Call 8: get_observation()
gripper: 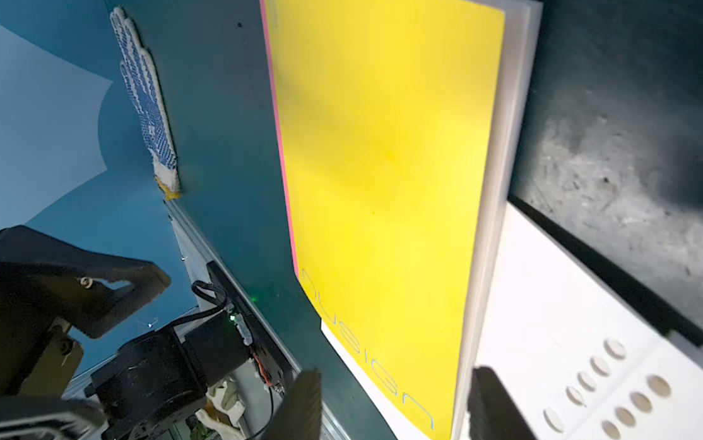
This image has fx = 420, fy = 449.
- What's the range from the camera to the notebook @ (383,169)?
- 16.4 cm
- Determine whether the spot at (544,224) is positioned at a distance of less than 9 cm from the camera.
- no
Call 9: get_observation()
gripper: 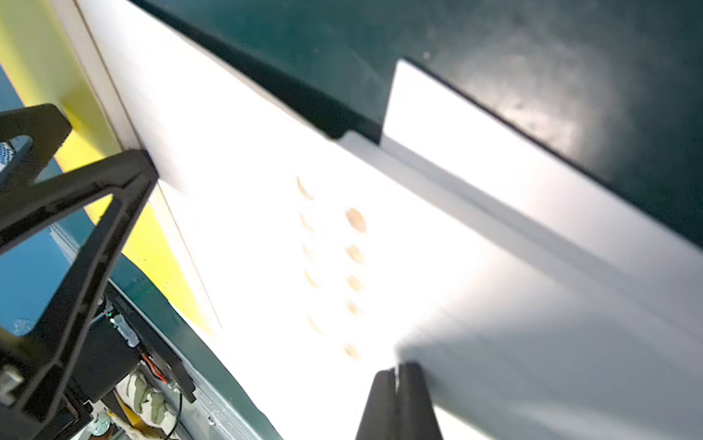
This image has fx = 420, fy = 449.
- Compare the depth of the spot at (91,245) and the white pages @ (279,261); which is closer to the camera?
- the white pages @ (279,261)
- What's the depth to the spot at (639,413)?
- 6.2 cm
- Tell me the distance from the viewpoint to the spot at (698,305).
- 4.8 cm
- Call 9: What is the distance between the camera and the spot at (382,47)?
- 5.9 cm
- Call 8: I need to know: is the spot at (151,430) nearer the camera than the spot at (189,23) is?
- no
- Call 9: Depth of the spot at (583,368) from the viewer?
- 6.4 cm
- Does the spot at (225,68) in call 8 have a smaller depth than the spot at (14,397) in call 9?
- no
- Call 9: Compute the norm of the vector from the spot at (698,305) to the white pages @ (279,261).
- 9.3 cm
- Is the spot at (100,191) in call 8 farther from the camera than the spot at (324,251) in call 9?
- yes
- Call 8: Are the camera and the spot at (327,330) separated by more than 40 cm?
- no
